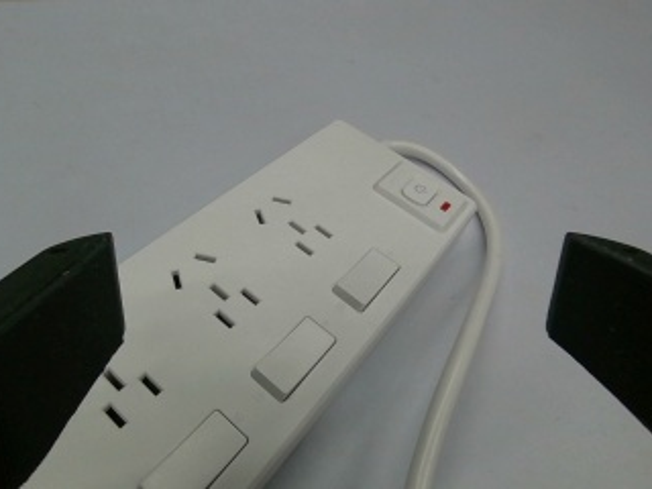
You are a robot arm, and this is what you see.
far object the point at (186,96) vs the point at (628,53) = The point at (628,53).
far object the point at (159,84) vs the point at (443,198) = The point at (159,84).
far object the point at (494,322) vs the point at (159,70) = The point at (159,70).
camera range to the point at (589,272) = 3.3 inches.
